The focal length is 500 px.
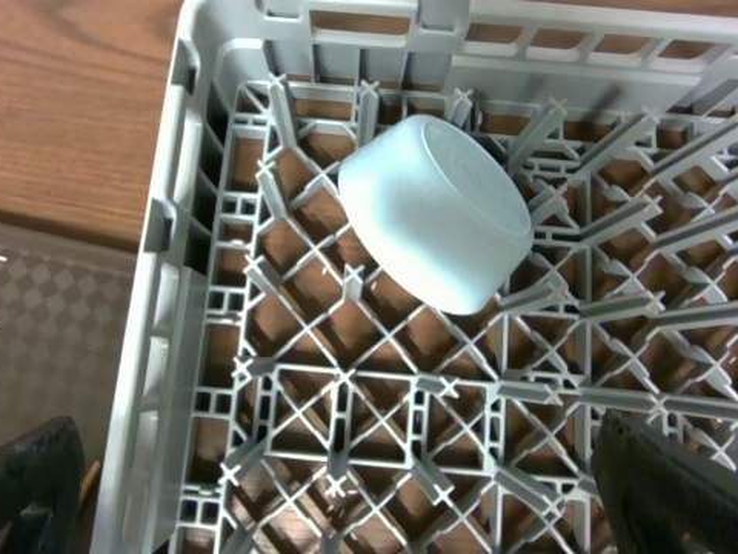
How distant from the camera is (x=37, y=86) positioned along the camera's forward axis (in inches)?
14.49

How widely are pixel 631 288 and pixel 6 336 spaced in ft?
1.408

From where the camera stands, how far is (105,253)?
13.51 inches

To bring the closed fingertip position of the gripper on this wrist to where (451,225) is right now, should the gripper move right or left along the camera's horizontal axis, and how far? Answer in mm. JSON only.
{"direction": "right", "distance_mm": 45}

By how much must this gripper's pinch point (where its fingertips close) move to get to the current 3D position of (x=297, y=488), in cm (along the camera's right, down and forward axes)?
(-4.0, 10.0, 22.0)

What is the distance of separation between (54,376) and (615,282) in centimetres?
38.9

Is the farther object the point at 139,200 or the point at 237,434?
the point at 139,200

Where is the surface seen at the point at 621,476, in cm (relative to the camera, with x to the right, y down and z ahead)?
(4.3, 3.4, 8.6)

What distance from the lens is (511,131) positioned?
14.75 inches

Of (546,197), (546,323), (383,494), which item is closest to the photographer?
(546,197)

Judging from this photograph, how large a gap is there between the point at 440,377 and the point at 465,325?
7.9 cm

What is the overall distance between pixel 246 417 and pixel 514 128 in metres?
0.281

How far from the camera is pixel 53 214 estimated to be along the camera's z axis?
0.351m

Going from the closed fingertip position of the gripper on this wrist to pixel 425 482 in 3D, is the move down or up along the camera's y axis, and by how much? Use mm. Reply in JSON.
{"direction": "down", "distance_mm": 75}

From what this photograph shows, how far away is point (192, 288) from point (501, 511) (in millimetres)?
240

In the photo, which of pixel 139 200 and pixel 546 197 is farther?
pixel 139 200

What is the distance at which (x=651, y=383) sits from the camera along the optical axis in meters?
0.335

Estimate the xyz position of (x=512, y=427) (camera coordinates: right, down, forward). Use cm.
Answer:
(9.4, 9.8, 33.2)

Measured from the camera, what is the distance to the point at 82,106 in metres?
0.367

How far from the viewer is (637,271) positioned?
34.6 centimetres

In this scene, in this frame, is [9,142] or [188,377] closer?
[188,377]

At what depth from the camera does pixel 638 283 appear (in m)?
0.339

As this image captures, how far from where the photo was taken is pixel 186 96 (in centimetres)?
27.5

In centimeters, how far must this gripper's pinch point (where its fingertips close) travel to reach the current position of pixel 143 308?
18.7

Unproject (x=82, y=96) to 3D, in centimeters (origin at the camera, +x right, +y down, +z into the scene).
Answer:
(-22.1, -13.9, 36.9)

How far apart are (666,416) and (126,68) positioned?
0.454m

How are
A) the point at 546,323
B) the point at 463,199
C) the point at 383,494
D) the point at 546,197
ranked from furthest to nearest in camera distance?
1. the point at 546,323
2. the point at 383,494
3. the point at 546,197
4. the point at 463,199
